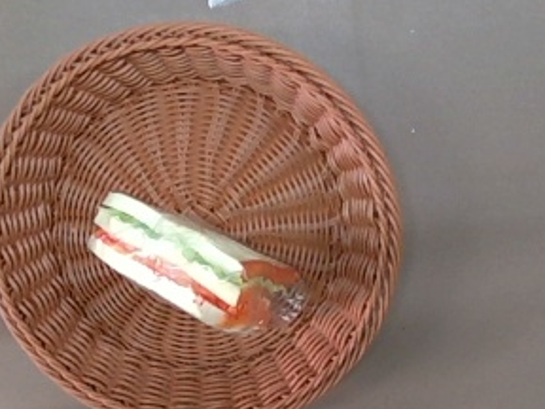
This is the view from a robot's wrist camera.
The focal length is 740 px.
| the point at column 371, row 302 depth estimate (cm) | 51.1 |
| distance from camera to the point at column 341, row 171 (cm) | 53.3 |
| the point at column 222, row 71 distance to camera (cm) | 52.4 |
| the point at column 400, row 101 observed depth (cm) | 54.9 |
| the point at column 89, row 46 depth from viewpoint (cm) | 49.5 |
